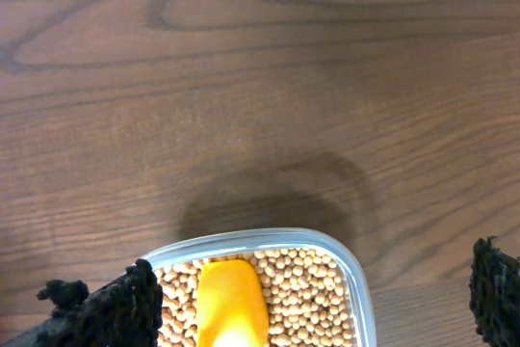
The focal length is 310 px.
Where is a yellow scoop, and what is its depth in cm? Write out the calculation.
Position in the image: (232, 308)
Edges: (196, 303), (265, 303)
Span in pixels = 265 - 196 = 69 px
Actual span ≈ 4.2 cm
Depth = focal length · actual span / span in pixels = 310 · 4.2 / 69 = 18.9 cm
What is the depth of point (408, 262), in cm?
25.5
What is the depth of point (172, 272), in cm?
20.0
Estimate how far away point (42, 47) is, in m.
0.26
